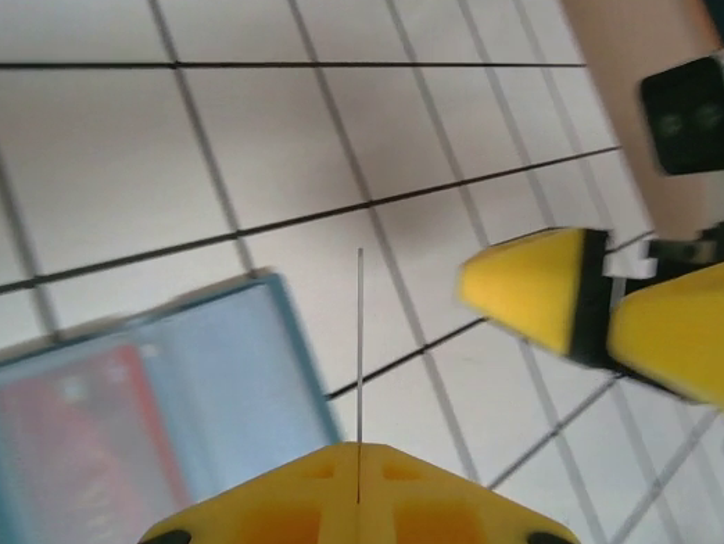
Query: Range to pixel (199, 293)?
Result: 271 mm
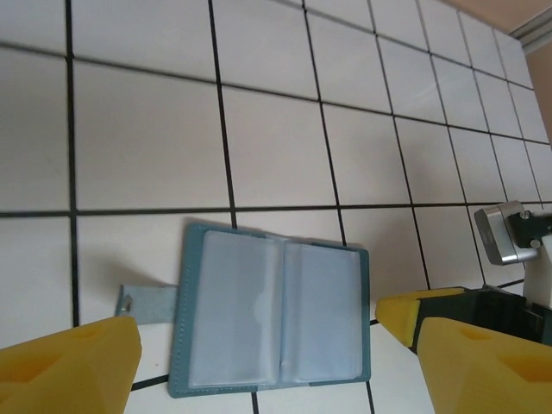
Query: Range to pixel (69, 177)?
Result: 196 mm
